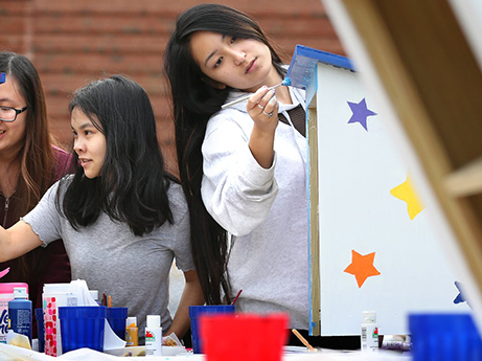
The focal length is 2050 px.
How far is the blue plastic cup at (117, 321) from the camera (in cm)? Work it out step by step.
Opposite edges: (122, 307), (121, 339)
Real size ~ 7.2 cm
Size in the image = sqrt((122 - 121)**2 + (339 - 307)**2) = 32 px
Distance = focal length * real size / size in the image = 2050 * 7.2 / 32 = 461.2 cm
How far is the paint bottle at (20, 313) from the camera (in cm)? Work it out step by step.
Opposite edges: (20, 287), (20, 334)
Real size ~ 10.6 cm
Size in the image = 334 - 287 = 47 px
Distance = focal length * real size / size in the image = 2050 * 10.6 / 47 = 462.3 cm
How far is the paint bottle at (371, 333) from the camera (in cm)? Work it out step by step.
Opposite edges: (370, 310), (369, 351)
Real size ~ 9.0 cm
Size in the image = sqrt((370 - 369)**2 + (351 - 310)**2) = 41 px
Distance = focal length * real size / size in the image = 2050 * 9.0 / 41 = 450.0 cm
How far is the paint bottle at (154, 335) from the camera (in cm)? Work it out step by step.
Opposite edges: (153, 314), (153, 355)
Real size ~ 9.0 cm
Size in the image = 355 - 314 = 41 px
Distance = focal length * real size / size in the image = 2050 * 9.0 / 41 = 450.0 cm
